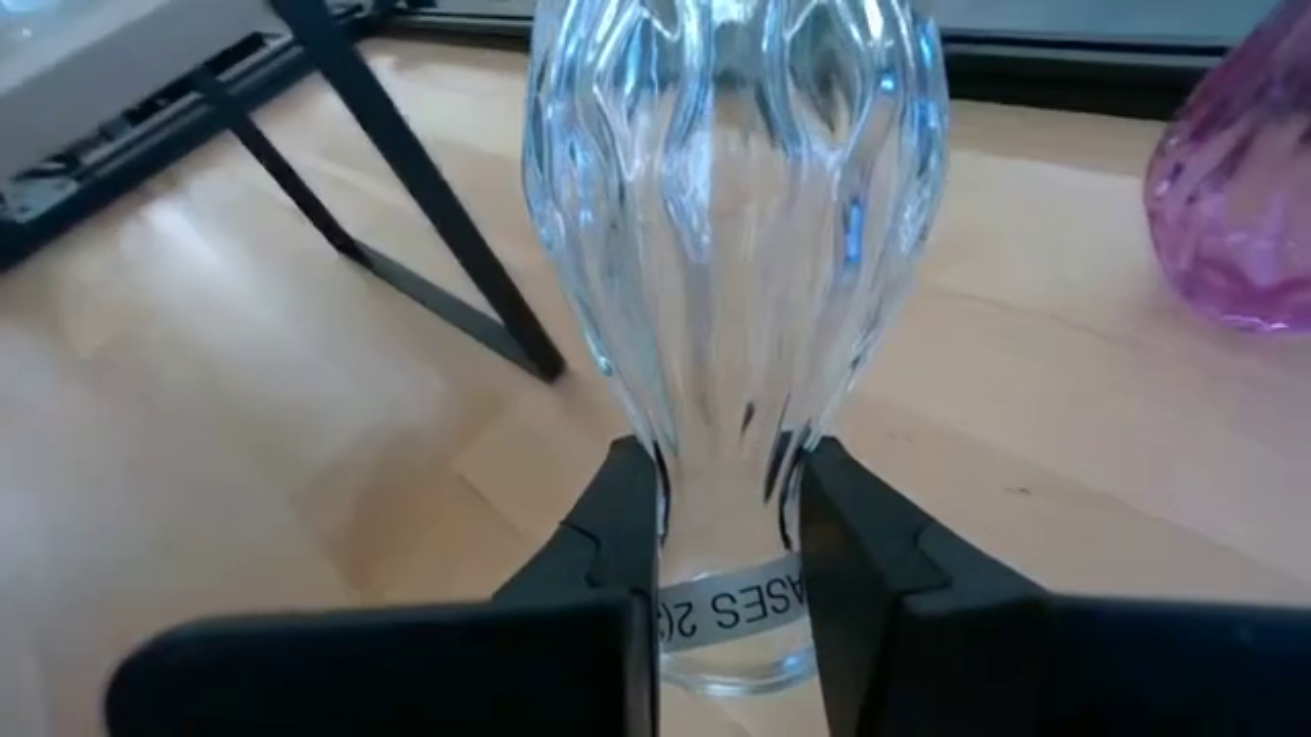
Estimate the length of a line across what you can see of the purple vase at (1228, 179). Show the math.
Real span ≈ 6.3 cm
Endpoints: (1228, 58), (1228, 322)
Apparent span = 322 - 58 = 264 px
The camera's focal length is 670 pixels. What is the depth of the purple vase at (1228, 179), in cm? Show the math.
Depth = focal length * real span / apparent span = 670 * 6.3 / 264 = 16.0 cm
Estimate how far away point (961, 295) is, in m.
0.206
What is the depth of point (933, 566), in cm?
6.5
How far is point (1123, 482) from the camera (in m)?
0.154
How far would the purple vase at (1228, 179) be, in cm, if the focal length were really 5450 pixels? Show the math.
Depth = focal length * real span / apparent span = 5450 * 6.3 / 264 = 130.1 cm
